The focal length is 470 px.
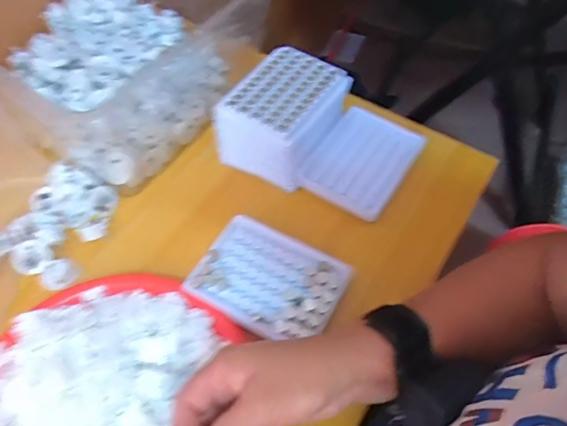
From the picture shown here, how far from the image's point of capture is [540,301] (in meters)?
0.349

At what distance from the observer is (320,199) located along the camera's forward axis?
20.25 inches

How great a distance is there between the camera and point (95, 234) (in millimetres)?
477

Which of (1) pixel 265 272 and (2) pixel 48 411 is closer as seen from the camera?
(2) pixel 48 411

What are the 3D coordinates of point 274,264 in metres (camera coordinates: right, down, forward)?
(-0.009, 0.050, 0.452)

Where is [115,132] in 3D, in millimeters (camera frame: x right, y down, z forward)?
(-186, -88, 526)

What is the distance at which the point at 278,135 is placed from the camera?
1.565 ft

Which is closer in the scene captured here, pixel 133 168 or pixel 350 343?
pixel 350 343

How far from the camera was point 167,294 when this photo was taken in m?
0.423

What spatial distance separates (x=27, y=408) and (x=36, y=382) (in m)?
0.020

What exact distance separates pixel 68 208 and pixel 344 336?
12.82 inches

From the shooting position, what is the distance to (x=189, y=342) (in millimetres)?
404

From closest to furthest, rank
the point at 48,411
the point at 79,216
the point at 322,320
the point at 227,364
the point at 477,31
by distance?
the point at 227,364
the point at 48,411
the point at 322,320
the point at 79,216
the point at 477,31

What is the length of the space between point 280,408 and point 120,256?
10.41 inches

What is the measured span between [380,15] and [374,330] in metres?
1.392

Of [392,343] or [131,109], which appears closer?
[392,343]

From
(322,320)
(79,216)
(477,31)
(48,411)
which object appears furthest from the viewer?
(477,31)

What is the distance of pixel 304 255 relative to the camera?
1.493 ft

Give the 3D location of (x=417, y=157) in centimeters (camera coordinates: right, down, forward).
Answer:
(14.8, -6.1, 52.2)

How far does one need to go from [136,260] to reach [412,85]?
1.064 m

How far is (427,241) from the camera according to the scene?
50.8 cm

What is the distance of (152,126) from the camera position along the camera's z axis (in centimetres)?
53.8

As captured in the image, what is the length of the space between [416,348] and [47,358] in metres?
0.293
